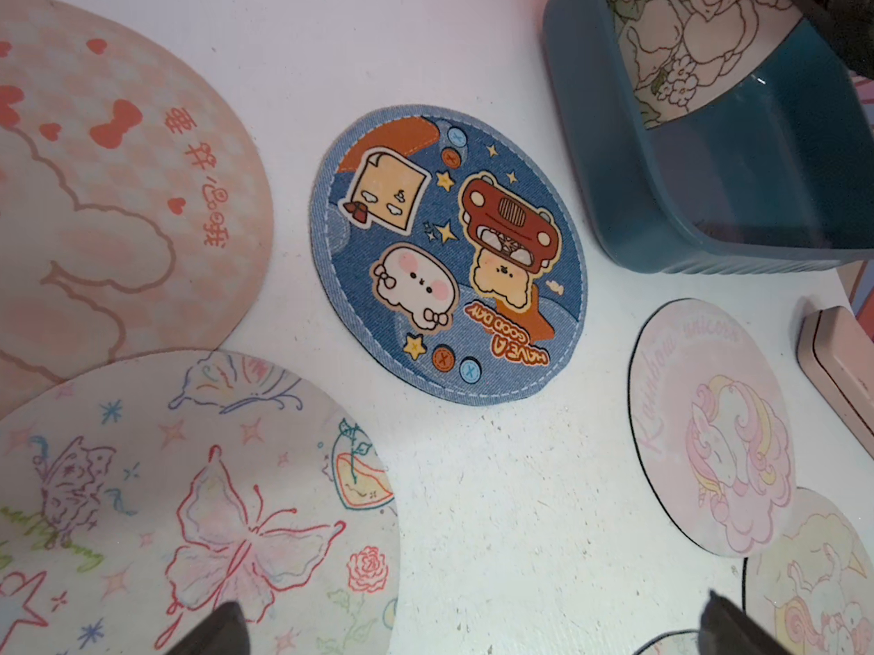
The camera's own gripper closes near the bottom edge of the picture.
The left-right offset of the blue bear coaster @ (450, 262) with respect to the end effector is 10 mm to the left.
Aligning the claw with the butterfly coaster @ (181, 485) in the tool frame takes 116 mm to the left and 39 mm down.
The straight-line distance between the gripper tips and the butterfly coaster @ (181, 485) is 149 mm.
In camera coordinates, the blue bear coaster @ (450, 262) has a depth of 275 mm.
